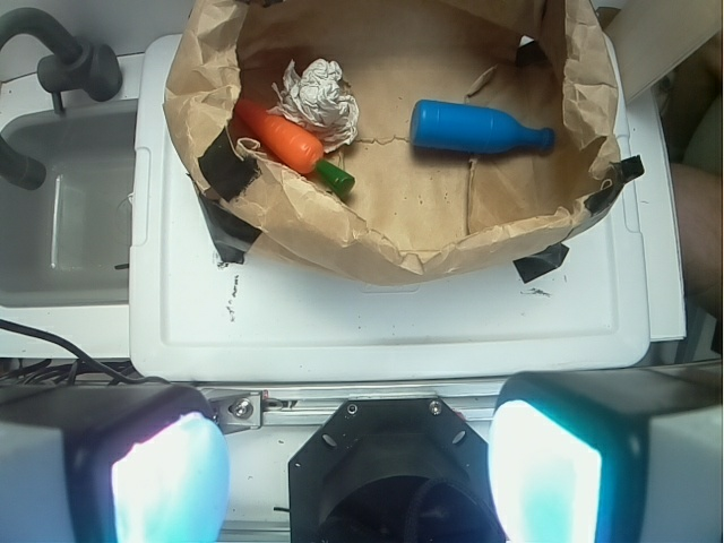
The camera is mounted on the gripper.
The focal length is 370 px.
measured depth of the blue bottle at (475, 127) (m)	0.268
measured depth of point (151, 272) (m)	0.297
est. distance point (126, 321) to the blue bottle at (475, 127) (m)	0.316
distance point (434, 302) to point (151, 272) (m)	0.227
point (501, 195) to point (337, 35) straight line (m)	0.183
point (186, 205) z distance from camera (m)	0.303
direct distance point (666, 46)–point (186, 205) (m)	0.379
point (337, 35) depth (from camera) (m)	0.292
